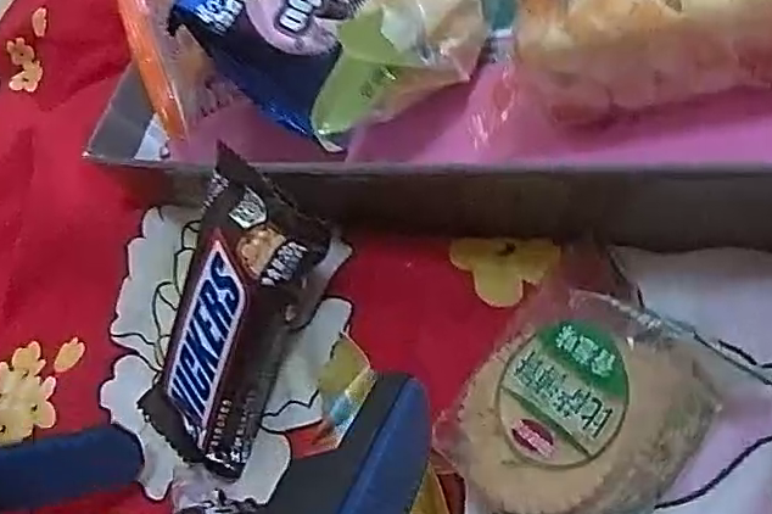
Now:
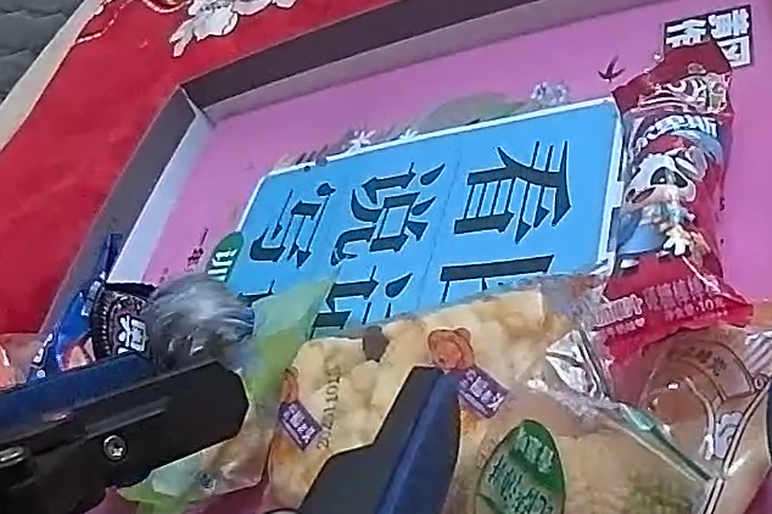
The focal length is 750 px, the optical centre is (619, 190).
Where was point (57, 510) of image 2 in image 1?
moved
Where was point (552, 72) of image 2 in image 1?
out of view
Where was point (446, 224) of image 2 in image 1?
out of view
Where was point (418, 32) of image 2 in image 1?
out of view
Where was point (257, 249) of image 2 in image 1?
out of view
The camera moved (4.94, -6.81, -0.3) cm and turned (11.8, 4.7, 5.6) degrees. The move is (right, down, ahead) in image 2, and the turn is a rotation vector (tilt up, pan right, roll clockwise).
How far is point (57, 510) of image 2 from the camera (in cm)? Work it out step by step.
Match in image 1: it moved, so can't triangulate
Estimated depth ≈ 9.1 cm
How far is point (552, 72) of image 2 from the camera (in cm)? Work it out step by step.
Match in image 1: out of view, so can't triangulate
Estimated depth ≈ 27.0 cm
